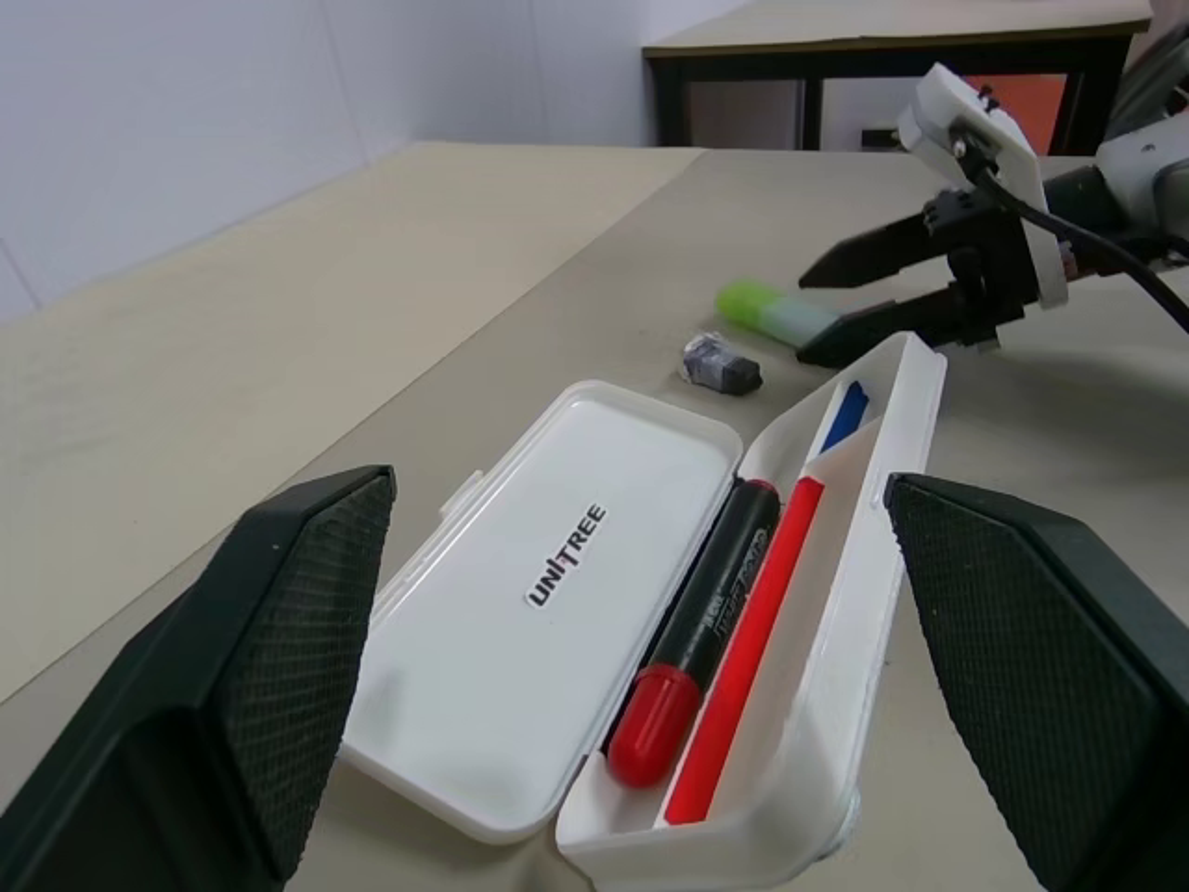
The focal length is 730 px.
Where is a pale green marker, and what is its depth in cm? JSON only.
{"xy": [753, 305], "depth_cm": 40.1}
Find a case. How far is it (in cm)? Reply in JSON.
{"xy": [513, 630], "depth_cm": 24.4}
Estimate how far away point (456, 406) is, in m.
0.388
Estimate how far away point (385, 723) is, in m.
0.221
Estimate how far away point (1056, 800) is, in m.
0.067
